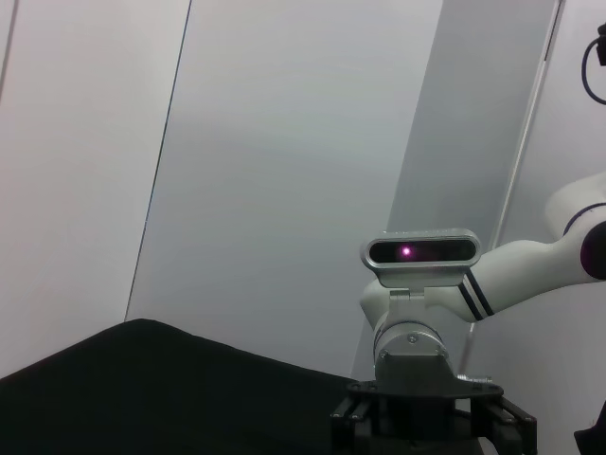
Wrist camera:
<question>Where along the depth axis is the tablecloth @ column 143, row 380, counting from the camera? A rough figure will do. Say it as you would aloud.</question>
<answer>seventy-five centimetres</answer>
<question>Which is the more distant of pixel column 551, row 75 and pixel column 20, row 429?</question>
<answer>pixel column 551, row 75</answer>
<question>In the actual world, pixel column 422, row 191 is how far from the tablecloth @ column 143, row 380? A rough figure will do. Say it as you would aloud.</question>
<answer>one hundred one centimetres</answer>
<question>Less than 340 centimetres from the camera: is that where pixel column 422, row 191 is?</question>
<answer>yes</answer>
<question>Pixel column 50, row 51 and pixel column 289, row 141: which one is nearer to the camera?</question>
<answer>pixel column 50, row 51</answer>
